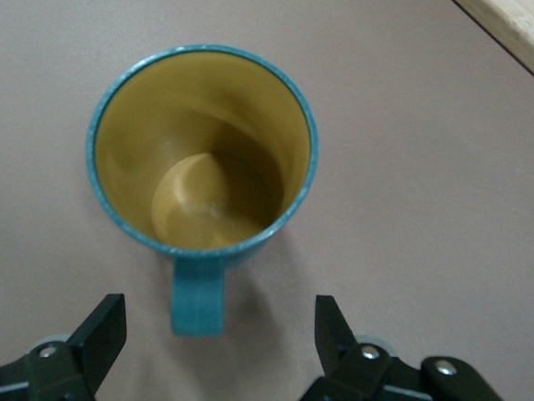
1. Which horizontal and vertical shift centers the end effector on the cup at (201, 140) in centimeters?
left: 1.4 centimetres and up: 8.3 centimetres
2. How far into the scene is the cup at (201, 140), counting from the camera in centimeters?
about 20.8 centimetres
